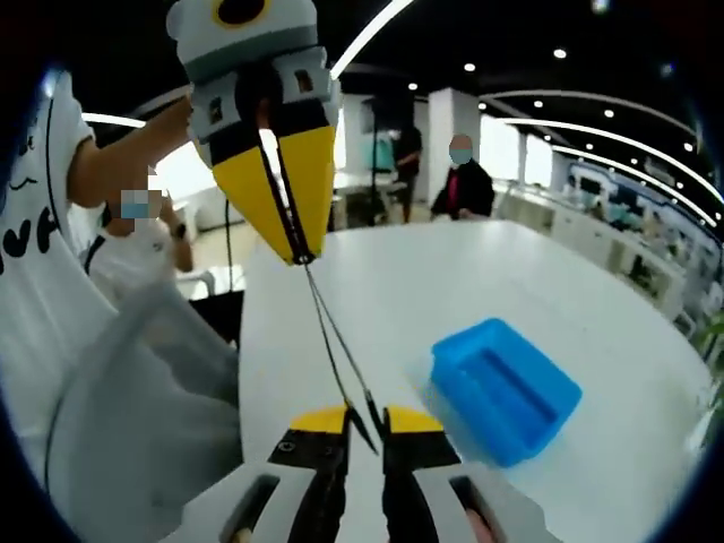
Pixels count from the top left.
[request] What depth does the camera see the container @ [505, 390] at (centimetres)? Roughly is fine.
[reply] Looks like 25 cm.
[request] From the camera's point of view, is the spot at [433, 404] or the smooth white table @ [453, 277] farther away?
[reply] The smooth white table @ [453, 277], it's more distant.
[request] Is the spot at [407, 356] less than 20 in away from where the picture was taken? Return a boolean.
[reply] true
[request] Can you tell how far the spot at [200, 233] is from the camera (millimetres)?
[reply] I'd say 3319 mm.
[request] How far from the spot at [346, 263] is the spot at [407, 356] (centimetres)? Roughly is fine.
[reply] I get 32 cm.
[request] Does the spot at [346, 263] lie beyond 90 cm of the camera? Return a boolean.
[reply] false
